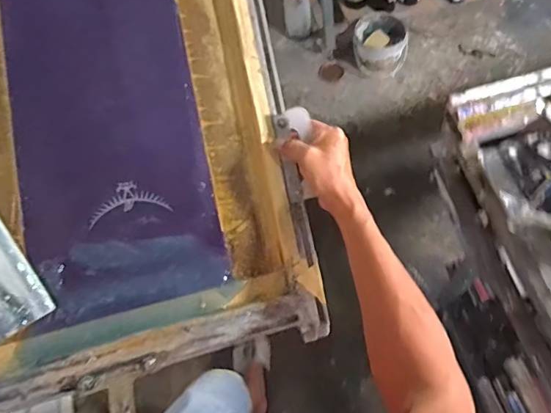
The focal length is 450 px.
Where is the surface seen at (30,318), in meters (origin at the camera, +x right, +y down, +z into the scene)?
(-0.229, 0.102, 0.516)

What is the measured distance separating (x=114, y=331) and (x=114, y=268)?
0.225 ft

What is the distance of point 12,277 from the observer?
19.95 inches

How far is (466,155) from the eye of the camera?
31.50 inches

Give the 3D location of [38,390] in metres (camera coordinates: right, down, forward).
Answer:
(-0.229, 0.178, 0.547)

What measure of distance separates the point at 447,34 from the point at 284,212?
1.63 metres

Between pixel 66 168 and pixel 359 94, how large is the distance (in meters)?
1.37

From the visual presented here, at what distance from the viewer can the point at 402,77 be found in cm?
174.4

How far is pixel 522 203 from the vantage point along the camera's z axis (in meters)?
0.71

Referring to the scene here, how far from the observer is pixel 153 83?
607 mm

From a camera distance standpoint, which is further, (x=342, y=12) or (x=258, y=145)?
(x=342, y=12)

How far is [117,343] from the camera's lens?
560 mm

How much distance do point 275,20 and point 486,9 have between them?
3.116 ft

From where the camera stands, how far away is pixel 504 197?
0.73 metres

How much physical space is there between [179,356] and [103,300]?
0.348 ft

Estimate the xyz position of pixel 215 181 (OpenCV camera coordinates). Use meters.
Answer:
(-0.072, -0.036, 0.604)

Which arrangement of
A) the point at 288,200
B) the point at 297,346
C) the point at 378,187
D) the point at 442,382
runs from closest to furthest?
the point at 442,382 → the point at 288,200 → the point at 297,346 → the point at 378,187

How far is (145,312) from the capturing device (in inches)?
22.88

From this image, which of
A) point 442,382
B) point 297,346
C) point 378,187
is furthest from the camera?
point 378,187

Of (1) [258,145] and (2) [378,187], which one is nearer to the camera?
(1) [258,145]

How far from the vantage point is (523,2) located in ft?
5.89

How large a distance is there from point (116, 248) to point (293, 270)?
0.21 m
